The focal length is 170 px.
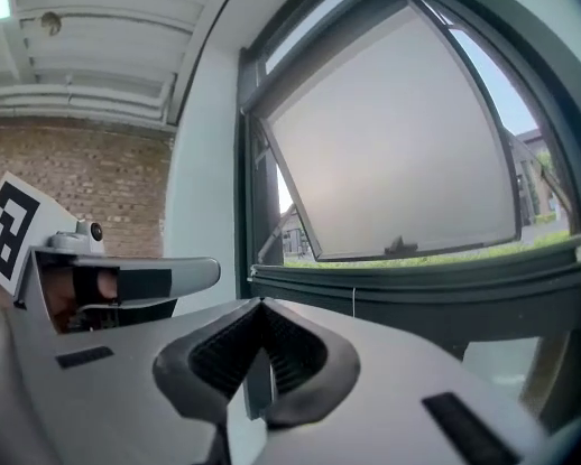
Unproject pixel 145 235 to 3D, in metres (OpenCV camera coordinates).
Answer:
(-1.292, 0.059, 1.200)

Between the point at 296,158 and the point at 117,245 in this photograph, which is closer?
the point at 296,158

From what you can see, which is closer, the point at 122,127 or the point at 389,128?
the point at 389,128

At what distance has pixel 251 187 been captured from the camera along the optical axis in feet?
2.125

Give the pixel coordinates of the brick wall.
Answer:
(73,167)

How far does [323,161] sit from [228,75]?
2.607 ft

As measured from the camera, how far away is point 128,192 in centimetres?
110.0

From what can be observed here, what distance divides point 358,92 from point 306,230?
1.980 feet

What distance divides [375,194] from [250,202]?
1.522ft

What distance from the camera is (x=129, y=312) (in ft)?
0.306

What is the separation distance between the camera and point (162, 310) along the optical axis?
0.380 ft

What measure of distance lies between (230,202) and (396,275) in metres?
0.605

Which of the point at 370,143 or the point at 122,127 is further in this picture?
the point at 122,127

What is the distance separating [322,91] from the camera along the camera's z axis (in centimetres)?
53.4

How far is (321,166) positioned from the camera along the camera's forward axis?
2.218 feet

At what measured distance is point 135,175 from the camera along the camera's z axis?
1.143 m

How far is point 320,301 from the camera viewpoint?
0.403m

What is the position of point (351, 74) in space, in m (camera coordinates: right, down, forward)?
(0.236, -0.537, 0.443)
